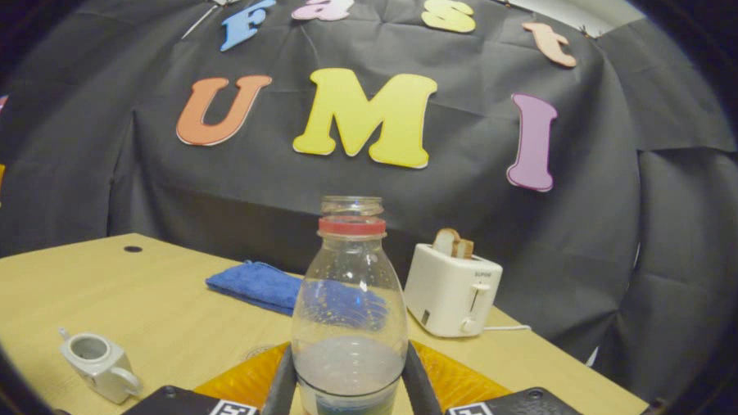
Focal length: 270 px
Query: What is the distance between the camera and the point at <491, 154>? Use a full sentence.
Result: The point at <491, 154> lies at roughly 622 millimetres from the camera.
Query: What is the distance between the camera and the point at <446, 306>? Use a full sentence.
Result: The point at <446, 306> lies at roughly 415 millimetres from the camera.
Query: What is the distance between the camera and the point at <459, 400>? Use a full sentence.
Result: The point at <459, 400> lies at roughly 68 millimetres from the camera.
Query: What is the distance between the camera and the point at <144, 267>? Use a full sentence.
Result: The point at <144, 267> lies at roughly 432 millimetres from the camera.
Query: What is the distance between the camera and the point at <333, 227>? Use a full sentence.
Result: The point at <333, 227> lies at roughly 110 millimetres from the camera.
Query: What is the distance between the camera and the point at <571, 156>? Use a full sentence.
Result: The point at <571, 156> lies at roughly 583 millimetres from the camera.
